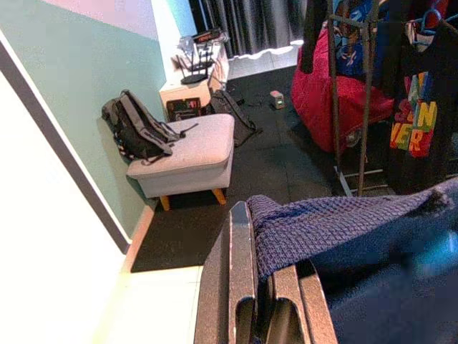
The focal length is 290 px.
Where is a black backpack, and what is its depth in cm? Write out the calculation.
Location: (137, 132)
Endpoints: (103, 107), (172, 153)
Size in the image = sqrt((172 - 103)^2 + (153 - 107)^2) = 83 px
Real size: about 34.3 cm
Distance = focal length * real size / size in the image = 290 * 34.3 / 83 = 119.8 cm
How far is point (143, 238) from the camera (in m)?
1.378
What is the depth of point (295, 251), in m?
0.069
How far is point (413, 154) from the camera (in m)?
0.973
